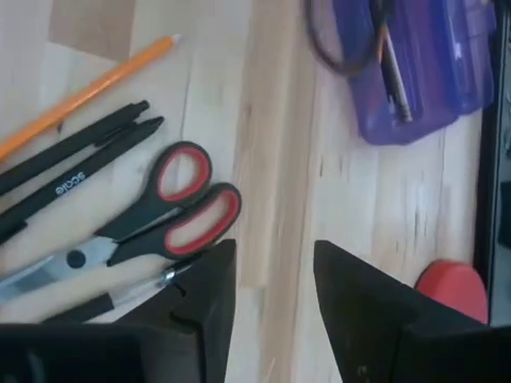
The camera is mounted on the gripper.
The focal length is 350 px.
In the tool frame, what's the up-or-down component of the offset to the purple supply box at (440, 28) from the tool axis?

Up 9.4 cm

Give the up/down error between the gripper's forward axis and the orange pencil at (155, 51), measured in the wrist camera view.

Up 6.4 cm

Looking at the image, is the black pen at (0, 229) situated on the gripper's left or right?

Left

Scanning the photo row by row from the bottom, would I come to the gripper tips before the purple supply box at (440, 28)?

Yes

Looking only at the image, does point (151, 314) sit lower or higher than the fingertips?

Lower

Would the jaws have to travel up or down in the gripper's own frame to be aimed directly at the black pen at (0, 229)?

Down

